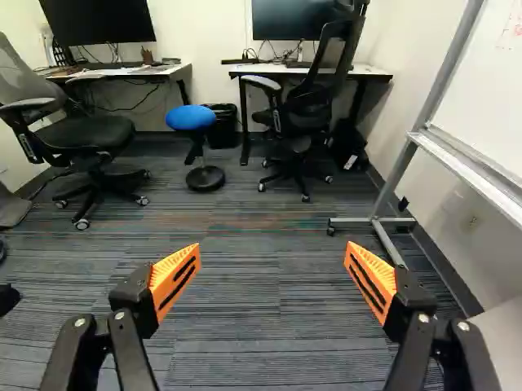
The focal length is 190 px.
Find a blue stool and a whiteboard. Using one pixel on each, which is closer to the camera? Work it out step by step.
Blue stool: pixel (192, 118), depth ≈ 119.7 cm
Whiteboard: pixel (479, 112), depth ≈ 59.7 cm
Depths: 59.7 < 119.7
Answer: whiteboard
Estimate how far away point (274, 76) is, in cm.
146.4
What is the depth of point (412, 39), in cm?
125.2
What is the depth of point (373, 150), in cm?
172.1
